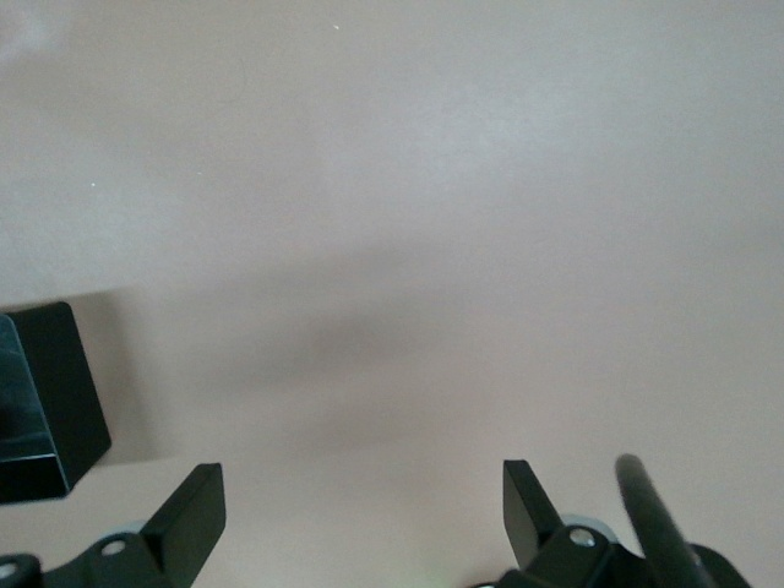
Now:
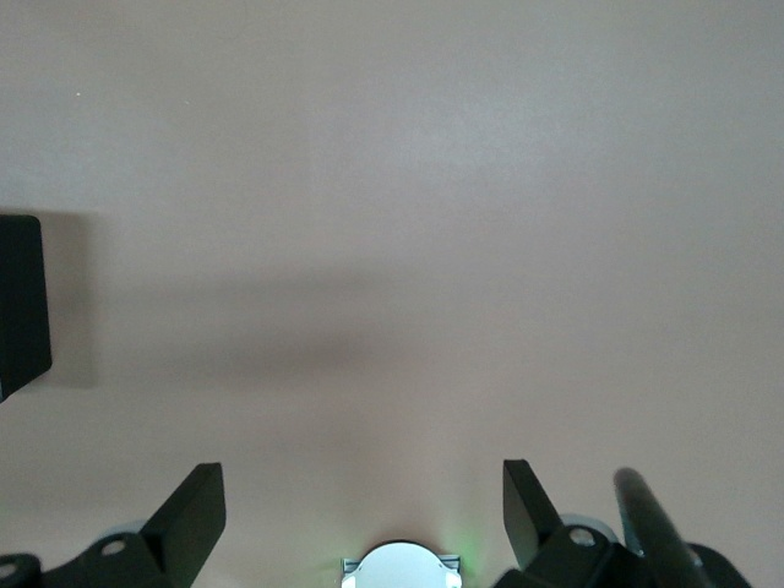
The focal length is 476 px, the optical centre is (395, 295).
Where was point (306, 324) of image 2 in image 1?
[353, 365]
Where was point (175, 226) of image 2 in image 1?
[205, 287]
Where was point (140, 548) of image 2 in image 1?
on the gripper
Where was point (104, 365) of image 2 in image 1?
[160, 433]
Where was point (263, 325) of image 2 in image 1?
[309, 372]
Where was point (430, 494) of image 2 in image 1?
hidden
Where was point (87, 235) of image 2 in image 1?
[121, 310]
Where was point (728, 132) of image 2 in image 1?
out of view
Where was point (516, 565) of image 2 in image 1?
on the gripper
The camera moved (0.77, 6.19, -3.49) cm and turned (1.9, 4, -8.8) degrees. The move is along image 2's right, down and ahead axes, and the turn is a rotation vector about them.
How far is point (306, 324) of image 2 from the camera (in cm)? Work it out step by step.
Same point in image 1: (353, 365)
Lens distortion: small
With the camera's turn undone = (353, 365) rotated by (-1.9, -4, 8.8) degrees = (307, 372)
Disparity in y = 372 - 324 = 48 px
Pixels from centre = 372 - 295 = 77 px
Depth = (focal length × move down - pixels from centre × move ahead) / disparity = (476 × 6.19 - 77 × (-3.49)) / 48 = (2946.44 - (-268.73)) / 48 = 3215.17 / 48 = 67.0 cm
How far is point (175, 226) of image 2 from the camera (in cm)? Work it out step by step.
Same point in image 1: (205, 287)
Lens distortion: small
With the camera's turn undone = (205, 287) rotated by (-1.9, -4, 8.8) degrees = (168, 270)
Disparity in y = 270 - 226 = 44 px
Pixels from centre = 270 - 295 = -25 px
Depth = (focal length × move down - pixels from centre × move ahead) / disparity = (476 × 6.19 - (-25) × (-3.49)) / 44 = (2946.44 - 87.25) / 44 = 2859.19 / 44 = 65.0 cm
